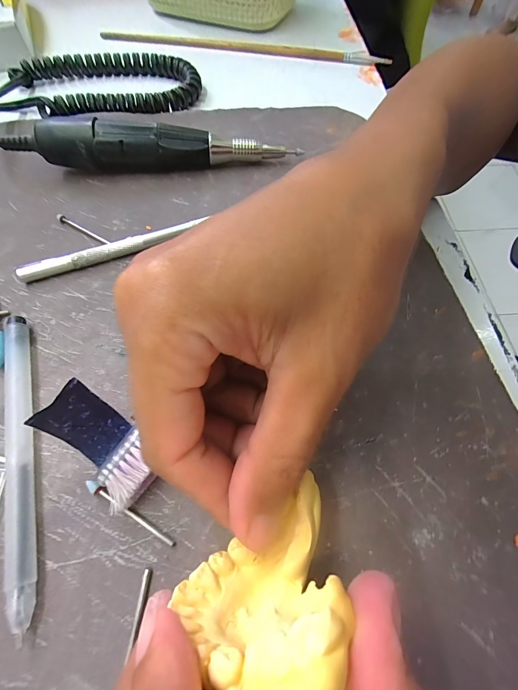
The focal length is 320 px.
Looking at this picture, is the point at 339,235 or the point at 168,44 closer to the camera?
the point at 339,235

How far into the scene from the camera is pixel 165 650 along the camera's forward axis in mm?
63

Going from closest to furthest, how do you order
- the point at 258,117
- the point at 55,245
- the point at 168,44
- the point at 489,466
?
the point at 489,466 < the point at 55,245 < the point at 258,117 < the point at 168,44

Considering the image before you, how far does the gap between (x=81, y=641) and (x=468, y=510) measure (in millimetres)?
149

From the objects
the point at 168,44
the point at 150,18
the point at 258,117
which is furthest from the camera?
the point at 150,18

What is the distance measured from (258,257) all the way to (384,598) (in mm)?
80

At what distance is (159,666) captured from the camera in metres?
0.060

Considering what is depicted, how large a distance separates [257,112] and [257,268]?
23.8cm

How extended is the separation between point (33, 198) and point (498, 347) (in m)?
0.290

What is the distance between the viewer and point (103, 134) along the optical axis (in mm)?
196

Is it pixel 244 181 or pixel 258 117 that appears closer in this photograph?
pixel 244 181

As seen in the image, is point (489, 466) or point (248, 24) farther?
point (248, 24)

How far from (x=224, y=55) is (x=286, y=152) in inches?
6.89

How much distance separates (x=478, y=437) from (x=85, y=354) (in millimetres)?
187

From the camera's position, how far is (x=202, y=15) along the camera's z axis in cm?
31.8

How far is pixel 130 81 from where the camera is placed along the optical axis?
0.917ft

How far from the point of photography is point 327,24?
1.095 ft

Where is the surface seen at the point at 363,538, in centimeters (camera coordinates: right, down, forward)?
(4.0, 7.4, 12.2)

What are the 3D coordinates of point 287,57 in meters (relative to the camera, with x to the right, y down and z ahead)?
(0.027, -0.269, 0.298)

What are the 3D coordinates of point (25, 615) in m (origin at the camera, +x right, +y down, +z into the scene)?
(-0.078, 0.091, 0.107)

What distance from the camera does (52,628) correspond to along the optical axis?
0.358ft

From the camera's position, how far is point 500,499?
0.129 m

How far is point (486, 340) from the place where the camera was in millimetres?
167
